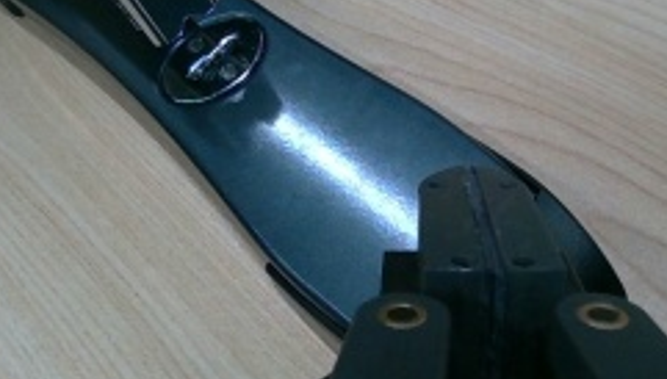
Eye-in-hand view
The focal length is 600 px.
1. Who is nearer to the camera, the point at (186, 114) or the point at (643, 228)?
The point at (643, 228)
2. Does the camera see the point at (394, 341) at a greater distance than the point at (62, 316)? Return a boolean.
False
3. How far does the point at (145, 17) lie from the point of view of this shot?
0.133 m
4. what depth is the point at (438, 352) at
0.061 m
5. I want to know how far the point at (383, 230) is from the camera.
0.115 m
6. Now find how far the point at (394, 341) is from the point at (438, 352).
0.005 m
